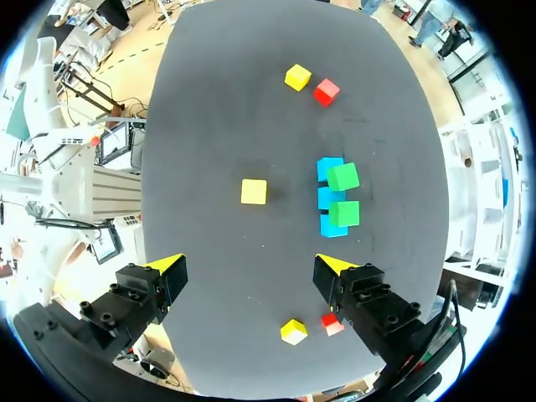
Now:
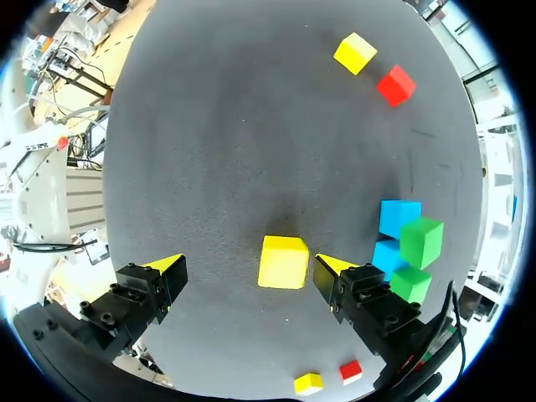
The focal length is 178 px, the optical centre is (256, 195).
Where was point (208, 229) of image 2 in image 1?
[212, 182]
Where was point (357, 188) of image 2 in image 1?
[297, 155]
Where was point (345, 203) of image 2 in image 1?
[290, 164]
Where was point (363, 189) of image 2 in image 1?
[302, 156]
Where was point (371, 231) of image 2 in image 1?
[313, 183]
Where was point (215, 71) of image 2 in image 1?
[215, 97]
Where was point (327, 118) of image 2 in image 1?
[277, 119]
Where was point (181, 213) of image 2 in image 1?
[196, 174]
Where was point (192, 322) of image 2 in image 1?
[196, 256]
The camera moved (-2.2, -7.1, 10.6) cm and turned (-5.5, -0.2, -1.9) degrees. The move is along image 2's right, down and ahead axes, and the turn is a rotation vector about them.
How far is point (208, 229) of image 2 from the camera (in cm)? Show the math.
Same point in image 1: (212, 182)
Lens distortion: small
With the camera's turn undone = (212, 182) rotated by (5.5, 0.2, 1.9) degrees = (213, 163)
Disparity in y = 163 - 229 = -66 px
Pixels from centre = 163 - 195 = -32 px
Depth = (focal length * move down - pixels from centre * move ahead) / disparity = (178 * (-7.1) - (-32) * 10.6) / (-66) = (-1263.8 - (-339.2)) / (-66) = -924.6 / (-66) = 14.0 cm
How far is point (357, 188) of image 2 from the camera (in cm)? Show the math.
Same point in image 1: (297, 155)
Lens distortion: too large to triangulate
Depth ≈ 13.1 cm
